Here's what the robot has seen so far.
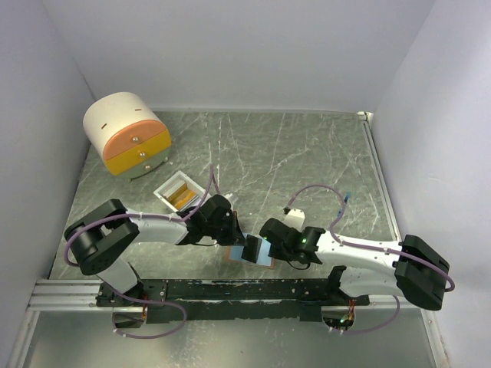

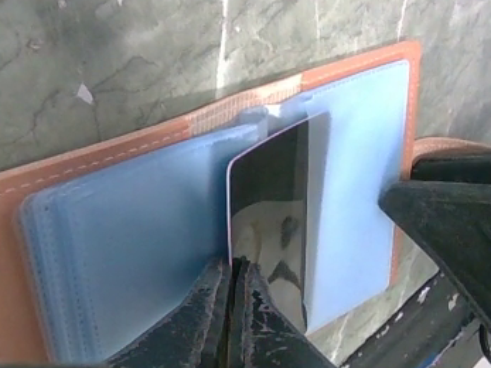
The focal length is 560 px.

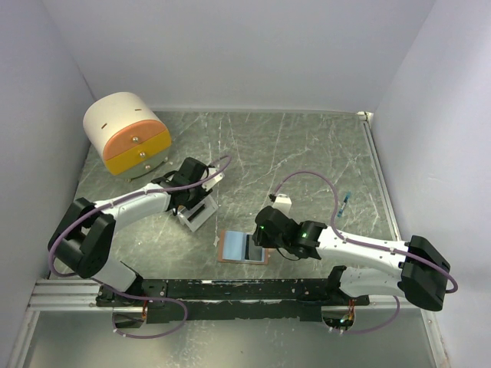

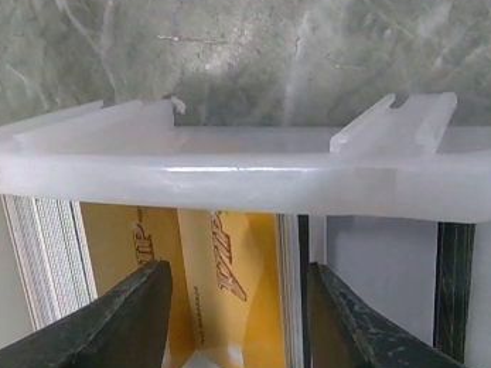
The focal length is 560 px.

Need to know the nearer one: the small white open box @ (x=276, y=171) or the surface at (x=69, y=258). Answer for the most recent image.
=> The small white open box @ (x=276, y=171) is closer to the camera.
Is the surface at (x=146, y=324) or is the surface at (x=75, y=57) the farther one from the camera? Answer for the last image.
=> It's the surface at (x=75, y=57).
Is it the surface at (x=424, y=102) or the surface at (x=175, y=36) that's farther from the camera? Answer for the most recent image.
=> The surface at (x=175, y=36), by depth.
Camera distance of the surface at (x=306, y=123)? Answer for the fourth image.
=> About 17.7 cm from the camera.
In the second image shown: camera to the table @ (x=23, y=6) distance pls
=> That's 10.6 cm.
